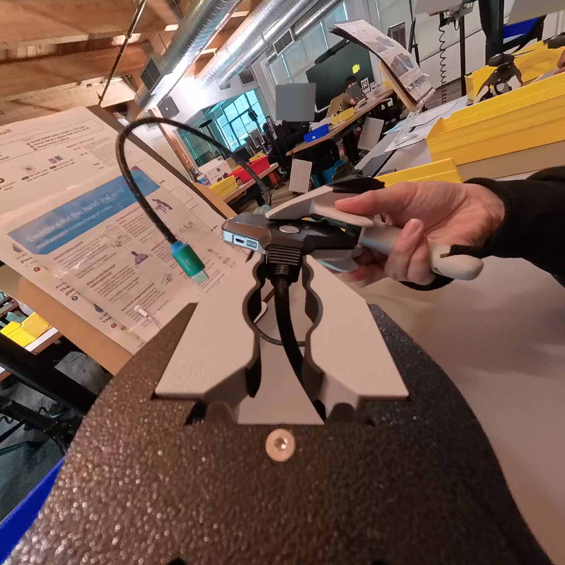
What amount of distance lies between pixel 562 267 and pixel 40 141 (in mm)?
705

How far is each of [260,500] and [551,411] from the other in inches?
11.94

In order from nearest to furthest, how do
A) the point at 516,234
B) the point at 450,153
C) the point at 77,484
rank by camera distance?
the point at 77,484, the point at 516,234, the point at 450,153

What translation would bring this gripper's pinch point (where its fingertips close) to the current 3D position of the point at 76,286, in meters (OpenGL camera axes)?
(-0.286, -0.020, -0.176)

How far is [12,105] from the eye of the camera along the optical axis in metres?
4.218

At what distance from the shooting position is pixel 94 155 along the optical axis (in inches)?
16.19

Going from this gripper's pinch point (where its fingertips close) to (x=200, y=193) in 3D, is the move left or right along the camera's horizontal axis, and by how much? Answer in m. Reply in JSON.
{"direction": "left", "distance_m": 0.163}

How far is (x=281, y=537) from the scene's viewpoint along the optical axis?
0.039m

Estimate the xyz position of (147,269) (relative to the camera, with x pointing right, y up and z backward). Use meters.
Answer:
(-0.215, 0.021, -0.378)

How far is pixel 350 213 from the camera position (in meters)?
0.190

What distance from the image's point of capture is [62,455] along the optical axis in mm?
1534

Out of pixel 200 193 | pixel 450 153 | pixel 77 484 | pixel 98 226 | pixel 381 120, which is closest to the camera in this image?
pixel 77 484

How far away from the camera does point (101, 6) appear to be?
10.838 feet

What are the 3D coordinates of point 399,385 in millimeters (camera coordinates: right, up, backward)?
(33, -29, -66)

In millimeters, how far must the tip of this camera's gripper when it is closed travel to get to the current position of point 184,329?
83

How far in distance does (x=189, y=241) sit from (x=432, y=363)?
426 mm

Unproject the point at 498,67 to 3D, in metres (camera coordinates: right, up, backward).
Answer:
(0.829, 0.825, -0.911)

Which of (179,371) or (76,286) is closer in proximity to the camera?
(179,371)

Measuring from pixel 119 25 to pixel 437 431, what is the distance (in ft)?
18.556

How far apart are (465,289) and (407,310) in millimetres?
85

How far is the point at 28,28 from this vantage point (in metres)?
2.844

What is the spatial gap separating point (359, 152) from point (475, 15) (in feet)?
11.308

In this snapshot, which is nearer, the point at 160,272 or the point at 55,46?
the point at 160,272

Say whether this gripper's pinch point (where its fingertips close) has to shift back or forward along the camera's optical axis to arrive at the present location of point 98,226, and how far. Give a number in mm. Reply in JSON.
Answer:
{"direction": "forward", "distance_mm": 214}

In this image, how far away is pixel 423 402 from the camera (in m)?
0.062

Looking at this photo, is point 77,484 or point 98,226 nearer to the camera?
point 77,484

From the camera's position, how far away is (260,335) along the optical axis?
44.1cm
